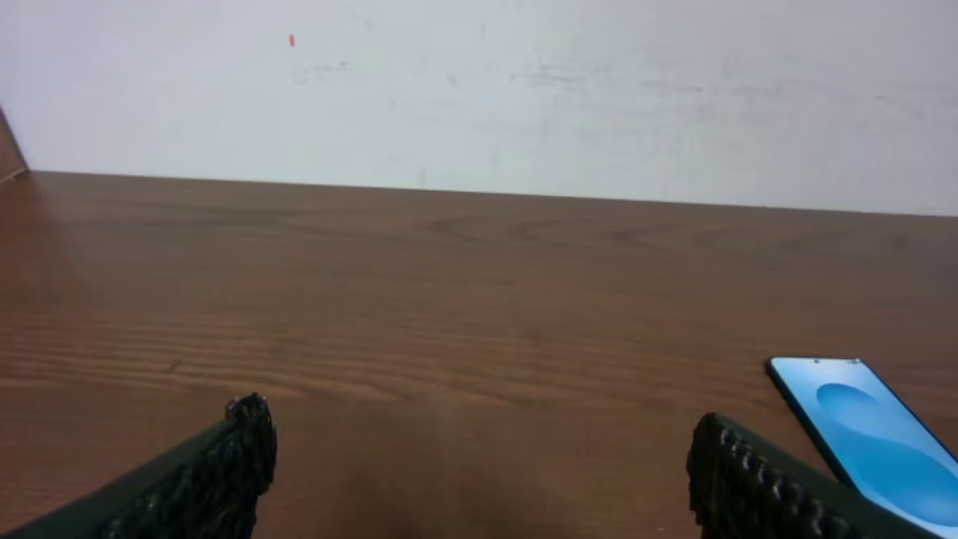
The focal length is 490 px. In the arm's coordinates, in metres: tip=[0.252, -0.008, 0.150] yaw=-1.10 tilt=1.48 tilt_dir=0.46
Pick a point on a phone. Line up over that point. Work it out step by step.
Phone: at (889, 458)
Going straight down, the gripper lands: below the image
Offset right in the image ≈ 0.253 m
Offset up in the image ≈ 0.123 m
Image right, in the arm's axes = (cos(yaw), sin(yaw)) = (cos(-1.10), sin(-1.10)) = (0.454, -0.891)
Image up, in the arm's axes = (-sin(yaw), cos(yaw)) = (0.891, 0.454)
Move = offset right × image right + offset up × image up = 0.253 × (0.454, -0.891) + 0.123 × (0.891, 0.454) = (0.224, -0.170) m
Goal = tip + move = (0.252, -0.008) + (0.224, -0.170) = (0.476, -0.178) m
Distance to move = √(0.224² + (-0.170)²) = 0.281 m
Lined up already (within 0.02 m)? 0.281 ≥ 0.02, so no
